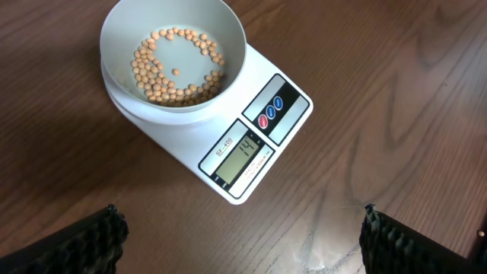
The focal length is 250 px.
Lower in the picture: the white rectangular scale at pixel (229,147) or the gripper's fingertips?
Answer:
the gripper's fingertips
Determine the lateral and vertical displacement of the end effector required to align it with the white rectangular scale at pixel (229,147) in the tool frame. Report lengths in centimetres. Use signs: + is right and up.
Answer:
[-1.7, -5.2]
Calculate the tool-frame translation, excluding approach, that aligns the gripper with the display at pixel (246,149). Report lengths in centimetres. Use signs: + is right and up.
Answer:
[0.1, -5.6]
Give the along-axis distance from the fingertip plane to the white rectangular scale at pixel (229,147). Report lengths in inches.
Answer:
6.2
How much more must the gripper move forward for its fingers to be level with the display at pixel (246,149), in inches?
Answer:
6.4
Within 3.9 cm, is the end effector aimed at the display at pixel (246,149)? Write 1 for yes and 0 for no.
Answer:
0
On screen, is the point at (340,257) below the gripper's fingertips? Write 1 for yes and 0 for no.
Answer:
1
